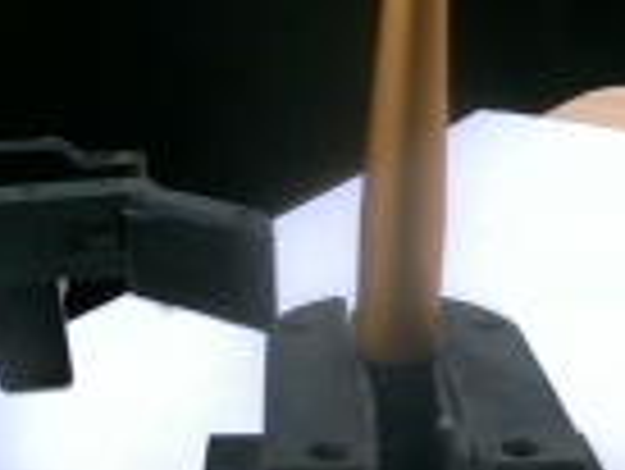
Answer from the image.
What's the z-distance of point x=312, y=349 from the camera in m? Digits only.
0.10

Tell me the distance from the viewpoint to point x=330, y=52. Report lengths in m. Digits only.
1.48

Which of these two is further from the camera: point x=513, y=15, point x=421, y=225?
point x=513, y=15

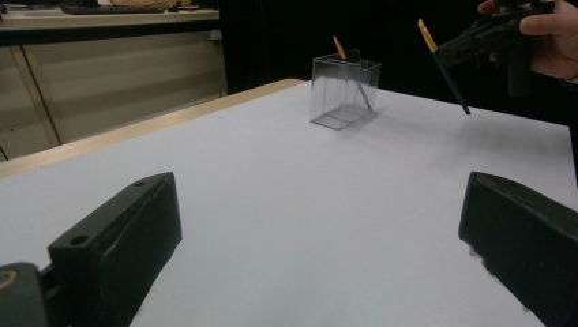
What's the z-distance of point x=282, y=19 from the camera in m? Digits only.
1.36

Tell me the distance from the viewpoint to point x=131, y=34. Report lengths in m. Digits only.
1.06

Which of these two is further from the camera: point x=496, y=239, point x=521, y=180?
point x=521, y=180

